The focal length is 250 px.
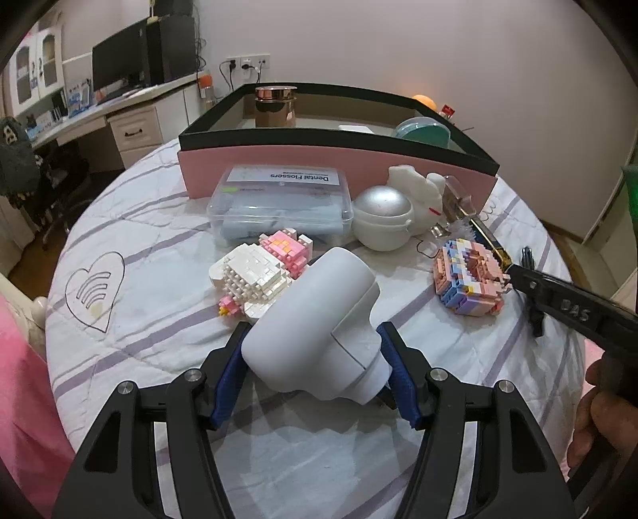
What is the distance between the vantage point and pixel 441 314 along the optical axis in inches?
5.22

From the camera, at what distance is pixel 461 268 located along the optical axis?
0.132 m

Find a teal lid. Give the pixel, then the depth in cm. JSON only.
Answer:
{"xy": [424, 130], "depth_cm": 22.6}

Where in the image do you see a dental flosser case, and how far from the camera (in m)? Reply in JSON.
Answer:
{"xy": [283, 203], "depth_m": 0.150}

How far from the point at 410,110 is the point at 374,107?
0.205 feet

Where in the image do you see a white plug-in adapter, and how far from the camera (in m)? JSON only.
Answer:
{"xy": [319, 327], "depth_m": 0.079}

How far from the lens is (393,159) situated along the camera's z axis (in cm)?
17.0

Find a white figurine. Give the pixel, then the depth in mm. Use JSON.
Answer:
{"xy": [414, 187], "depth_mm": 146}

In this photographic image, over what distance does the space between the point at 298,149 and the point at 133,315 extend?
0.156m

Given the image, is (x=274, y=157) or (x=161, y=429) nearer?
(x=161, y=429)

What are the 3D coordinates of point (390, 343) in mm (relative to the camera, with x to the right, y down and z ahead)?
(32, 34, 95)

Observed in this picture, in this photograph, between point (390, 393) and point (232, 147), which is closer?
point (390, 393)

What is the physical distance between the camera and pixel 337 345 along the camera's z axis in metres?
0.081

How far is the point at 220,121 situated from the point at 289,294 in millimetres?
242

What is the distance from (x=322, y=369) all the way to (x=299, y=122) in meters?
0.334

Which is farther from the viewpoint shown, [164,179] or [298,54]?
[298,54]

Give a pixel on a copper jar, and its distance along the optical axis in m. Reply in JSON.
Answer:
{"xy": [275, 106], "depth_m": 0.220}

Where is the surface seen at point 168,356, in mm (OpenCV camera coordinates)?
(-74, 48, 104)

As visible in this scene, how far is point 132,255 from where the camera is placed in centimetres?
14.3

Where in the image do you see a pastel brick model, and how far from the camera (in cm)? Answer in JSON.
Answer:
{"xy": [471, 279], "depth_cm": 12.6}

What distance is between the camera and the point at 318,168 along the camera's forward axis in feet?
0.554

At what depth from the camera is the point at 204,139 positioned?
156 millimetres

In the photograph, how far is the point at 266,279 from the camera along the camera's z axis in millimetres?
112
